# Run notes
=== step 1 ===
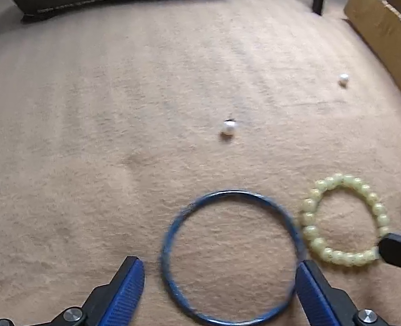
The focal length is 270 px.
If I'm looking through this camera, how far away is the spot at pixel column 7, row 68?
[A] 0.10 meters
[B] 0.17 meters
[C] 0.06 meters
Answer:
B
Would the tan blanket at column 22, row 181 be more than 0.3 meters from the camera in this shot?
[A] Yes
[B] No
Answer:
B
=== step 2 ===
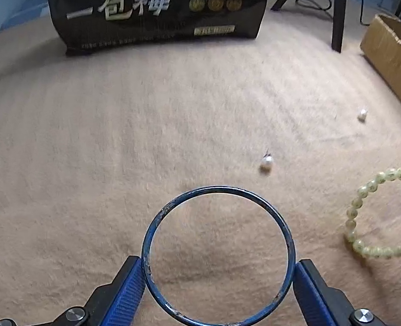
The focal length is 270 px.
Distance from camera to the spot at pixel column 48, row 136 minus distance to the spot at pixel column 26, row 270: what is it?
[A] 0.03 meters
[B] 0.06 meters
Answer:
B
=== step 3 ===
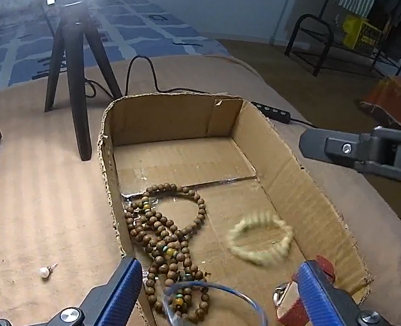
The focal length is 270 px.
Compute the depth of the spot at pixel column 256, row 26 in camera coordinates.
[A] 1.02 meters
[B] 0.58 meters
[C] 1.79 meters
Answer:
C
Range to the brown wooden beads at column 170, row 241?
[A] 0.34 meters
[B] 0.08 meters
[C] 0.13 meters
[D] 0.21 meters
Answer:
D
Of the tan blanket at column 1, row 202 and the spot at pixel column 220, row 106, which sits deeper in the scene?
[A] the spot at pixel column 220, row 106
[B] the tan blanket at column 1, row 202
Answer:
A
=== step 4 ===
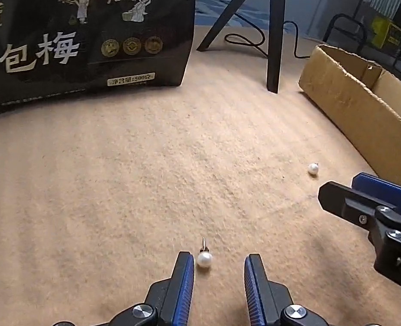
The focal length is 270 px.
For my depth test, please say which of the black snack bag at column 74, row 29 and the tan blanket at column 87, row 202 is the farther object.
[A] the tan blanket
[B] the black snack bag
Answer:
B
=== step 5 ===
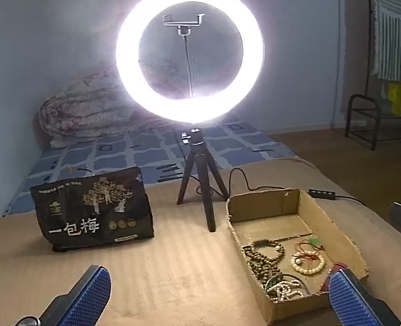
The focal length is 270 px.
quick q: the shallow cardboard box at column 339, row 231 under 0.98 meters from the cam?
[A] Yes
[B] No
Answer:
A
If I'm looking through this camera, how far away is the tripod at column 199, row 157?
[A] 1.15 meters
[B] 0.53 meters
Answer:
B
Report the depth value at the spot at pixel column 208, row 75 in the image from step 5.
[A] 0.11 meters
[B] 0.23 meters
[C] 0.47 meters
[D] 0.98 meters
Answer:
C
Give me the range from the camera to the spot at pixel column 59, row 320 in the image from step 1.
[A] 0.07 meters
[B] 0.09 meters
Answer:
A
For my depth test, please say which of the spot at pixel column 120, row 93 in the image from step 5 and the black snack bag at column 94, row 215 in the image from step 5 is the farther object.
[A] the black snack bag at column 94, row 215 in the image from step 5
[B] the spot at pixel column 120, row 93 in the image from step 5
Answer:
B
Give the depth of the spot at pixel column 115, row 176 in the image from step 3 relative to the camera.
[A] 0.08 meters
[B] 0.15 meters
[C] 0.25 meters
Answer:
C
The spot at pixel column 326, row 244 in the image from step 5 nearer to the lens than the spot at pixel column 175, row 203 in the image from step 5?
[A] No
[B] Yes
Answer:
B
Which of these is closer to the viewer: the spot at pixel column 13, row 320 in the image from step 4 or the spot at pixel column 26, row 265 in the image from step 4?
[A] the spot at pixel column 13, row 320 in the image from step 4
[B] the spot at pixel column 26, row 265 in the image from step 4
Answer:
A
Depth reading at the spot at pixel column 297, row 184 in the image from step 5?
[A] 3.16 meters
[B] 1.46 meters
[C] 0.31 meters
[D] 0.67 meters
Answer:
D
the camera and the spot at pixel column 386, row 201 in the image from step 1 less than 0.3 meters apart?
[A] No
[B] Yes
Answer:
B
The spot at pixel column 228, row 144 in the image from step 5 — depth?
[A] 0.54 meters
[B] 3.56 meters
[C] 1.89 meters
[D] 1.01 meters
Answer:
D
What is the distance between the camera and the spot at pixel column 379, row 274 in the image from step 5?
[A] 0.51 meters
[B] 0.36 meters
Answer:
B
